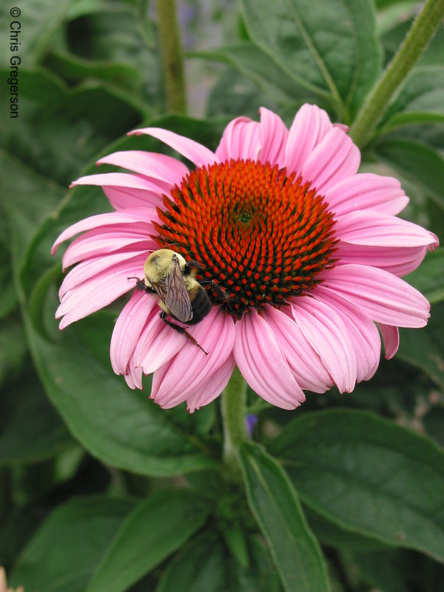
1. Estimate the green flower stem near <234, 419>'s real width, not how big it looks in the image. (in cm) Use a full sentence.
The true width of the green flower stem near <234, 419> is 0.6 cm.
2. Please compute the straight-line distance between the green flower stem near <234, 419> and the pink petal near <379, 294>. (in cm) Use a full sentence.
The distance of the green flower stem near <234, 419> from the pink petal near <379, 294> is about 6.4 cm.
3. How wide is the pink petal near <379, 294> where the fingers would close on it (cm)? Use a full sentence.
To fit around the pink petal near <379, 294>, the fingers should spread 1.1 cm.
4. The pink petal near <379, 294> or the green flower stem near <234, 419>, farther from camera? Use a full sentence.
Between the pink petal near <379, 294> and the green flower stem near <234, 419>, the greater distance from the camera belongs to the green flower stem.
